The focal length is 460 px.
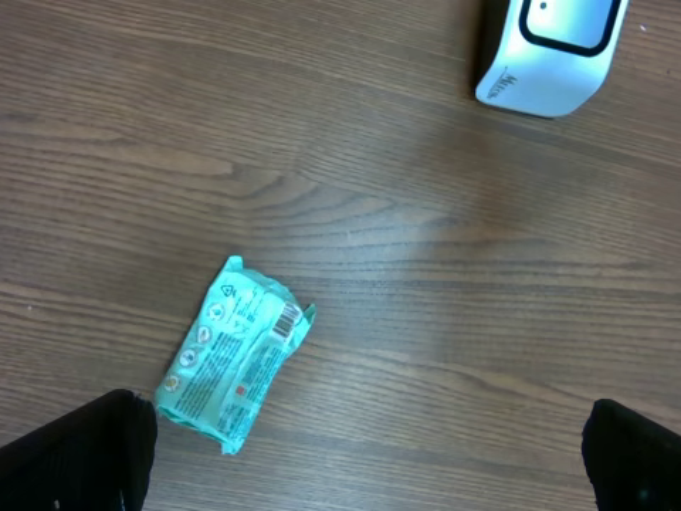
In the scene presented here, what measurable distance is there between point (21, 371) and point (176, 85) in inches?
9.30

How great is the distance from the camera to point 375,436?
1.189 ft

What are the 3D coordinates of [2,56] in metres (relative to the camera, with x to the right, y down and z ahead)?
(-0.246, -0.145, 0.346)

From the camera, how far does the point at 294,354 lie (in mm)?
359

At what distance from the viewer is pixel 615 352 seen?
0.39 metres

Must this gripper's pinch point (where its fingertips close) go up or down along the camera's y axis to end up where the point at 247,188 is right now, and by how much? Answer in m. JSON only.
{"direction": "up", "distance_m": 0.086}

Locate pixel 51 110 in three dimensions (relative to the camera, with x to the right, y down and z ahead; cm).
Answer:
(-21.2, -10.7, 34.8)

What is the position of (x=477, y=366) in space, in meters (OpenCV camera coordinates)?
(0.113, 0.092, 0.375)

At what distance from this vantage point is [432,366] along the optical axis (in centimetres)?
37.0

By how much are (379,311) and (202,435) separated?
163 millimetres

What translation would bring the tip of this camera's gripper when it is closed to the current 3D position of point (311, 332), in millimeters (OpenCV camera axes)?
(-26, 26, 266)

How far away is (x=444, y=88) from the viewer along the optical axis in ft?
1.26

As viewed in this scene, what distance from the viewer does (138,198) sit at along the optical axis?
0.35 meters

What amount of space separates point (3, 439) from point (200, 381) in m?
0.15

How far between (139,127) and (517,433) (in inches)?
15.25

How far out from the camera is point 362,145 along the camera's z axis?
0.37 m

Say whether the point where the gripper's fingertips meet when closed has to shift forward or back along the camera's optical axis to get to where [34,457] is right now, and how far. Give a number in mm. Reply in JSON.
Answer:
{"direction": "back", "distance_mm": 27}

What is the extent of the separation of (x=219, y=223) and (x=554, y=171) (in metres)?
0.28

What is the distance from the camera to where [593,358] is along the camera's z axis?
0.39 meters

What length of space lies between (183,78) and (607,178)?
36.7cm

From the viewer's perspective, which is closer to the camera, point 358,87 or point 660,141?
point 358,87

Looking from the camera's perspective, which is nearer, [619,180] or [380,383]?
[380,383]

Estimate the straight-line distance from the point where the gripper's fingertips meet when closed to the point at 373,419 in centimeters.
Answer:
28.6

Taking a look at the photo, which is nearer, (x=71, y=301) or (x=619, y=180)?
(x=71, y=301)

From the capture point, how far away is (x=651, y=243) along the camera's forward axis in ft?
1.31
